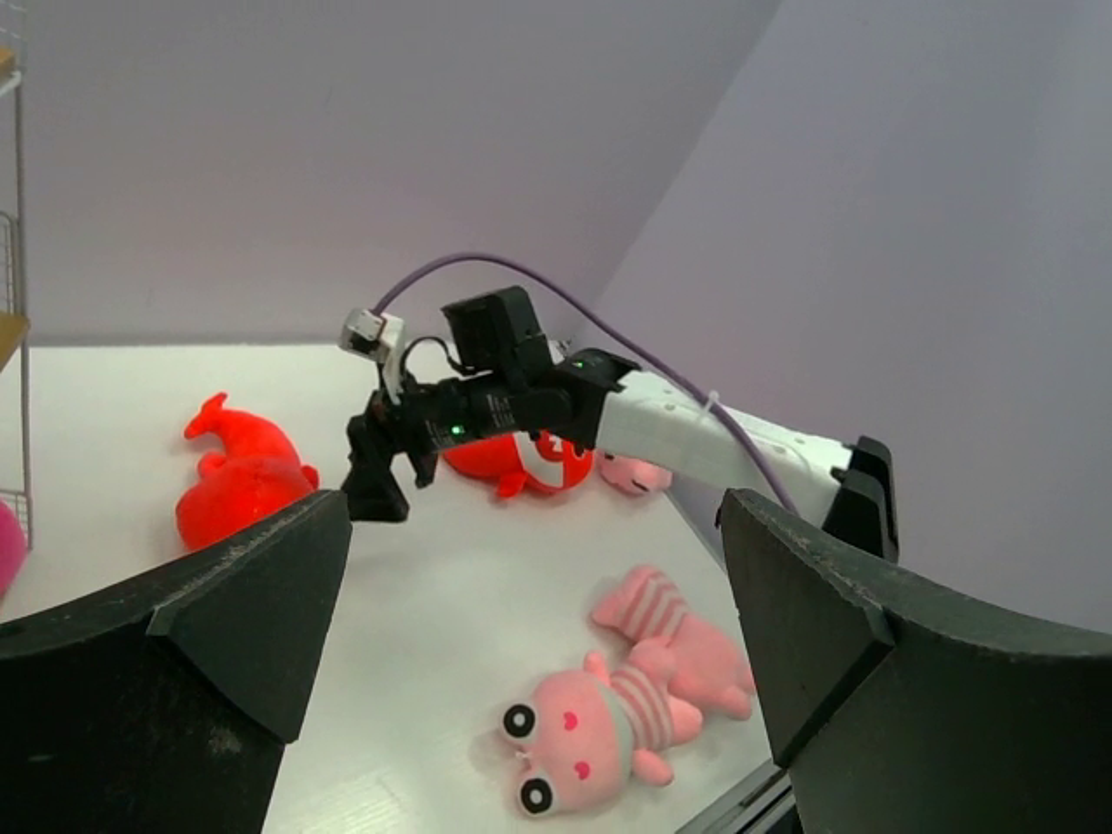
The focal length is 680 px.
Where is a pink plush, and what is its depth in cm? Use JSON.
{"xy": [647, 608], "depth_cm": 75.1}
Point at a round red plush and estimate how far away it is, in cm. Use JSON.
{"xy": [245, 490], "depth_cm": 58.5}
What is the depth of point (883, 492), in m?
0.471
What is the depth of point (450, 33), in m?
0.682
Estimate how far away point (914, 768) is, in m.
0.072
